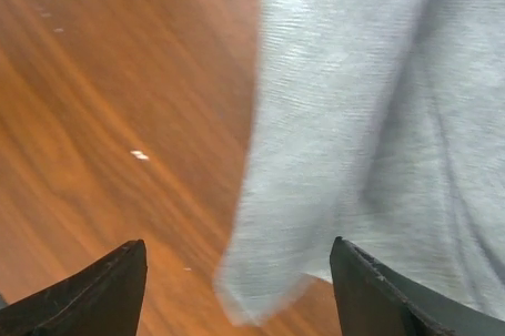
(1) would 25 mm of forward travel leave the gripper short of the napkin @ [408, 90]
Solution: Yes.
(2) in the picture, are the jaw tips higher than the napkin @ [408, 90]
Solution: No.
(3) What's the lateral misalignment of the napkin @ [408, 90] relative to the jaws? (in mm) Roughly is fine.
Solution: 60 to the right
